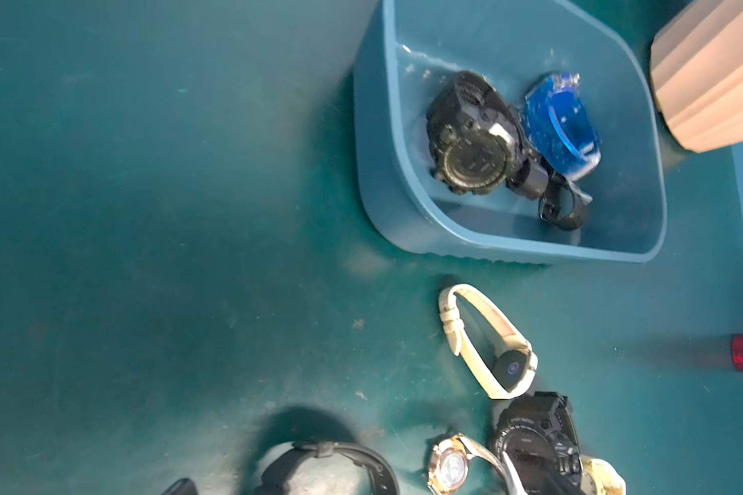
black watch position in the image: (x=326, y=449)
